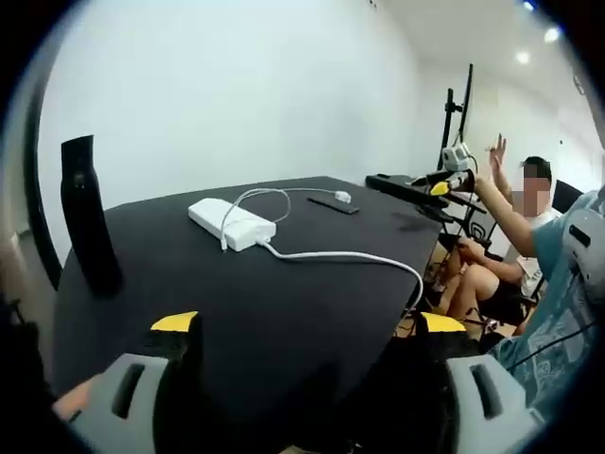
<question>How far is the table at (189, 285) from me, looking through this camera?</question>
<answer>23.4 cm</answer>
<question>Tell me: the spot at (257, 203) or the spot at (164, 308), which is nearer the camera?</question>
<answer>the spot at (164, 308)</answer>
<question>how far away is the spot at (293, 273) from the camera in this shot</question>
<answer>29.7 cm</answer>
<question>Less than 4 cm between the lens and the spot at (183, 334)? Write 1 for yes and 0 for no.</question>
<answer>0</answer>
